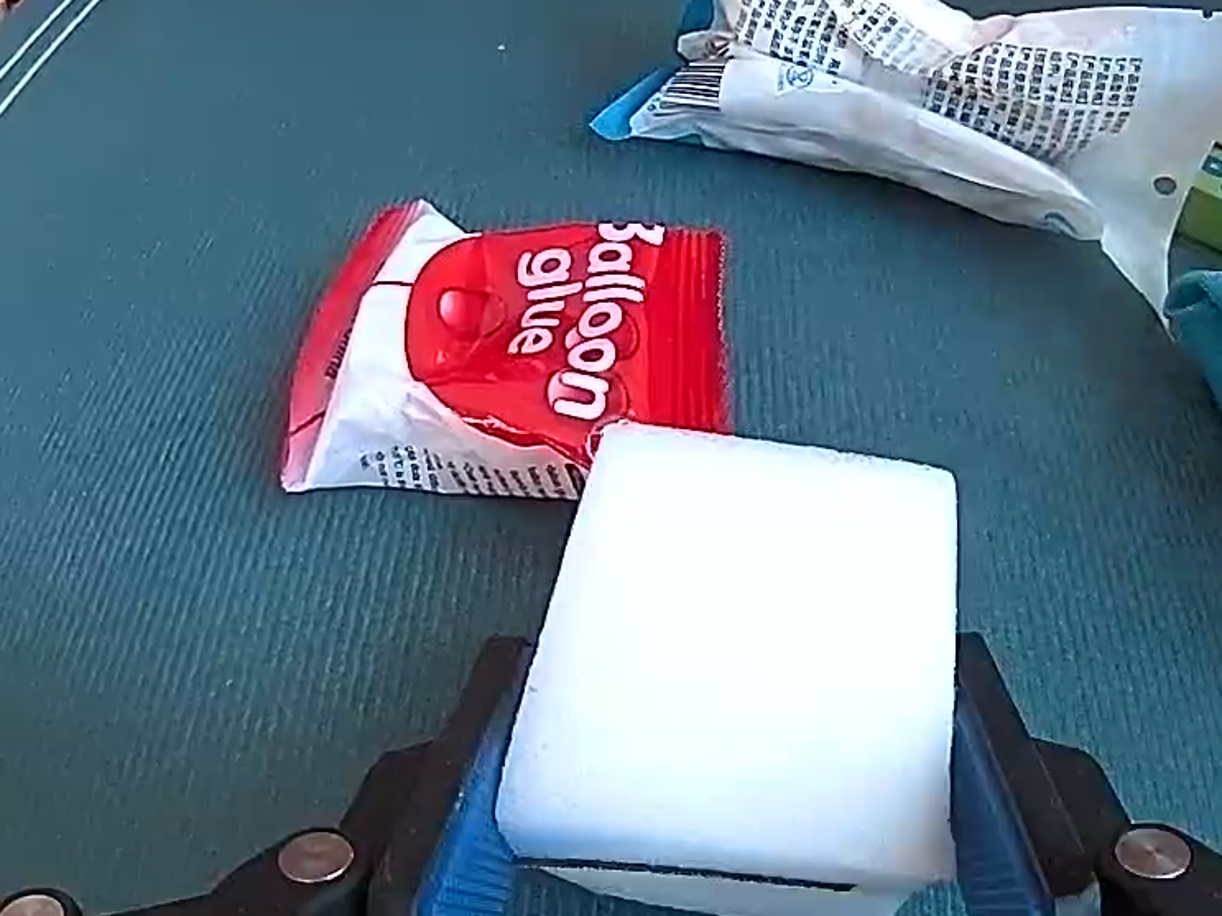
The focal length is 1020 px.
Query: Which is further off, the red Balloon glue packet near column 456, row 364 or the white sponge block near column 739, row 691?
Result: the red Balloon glue packet
Query: how long is the red Balloon glue packet near column 456, row 364 actually, not in the image
(Unit: inches)
Result: 2.7 inches
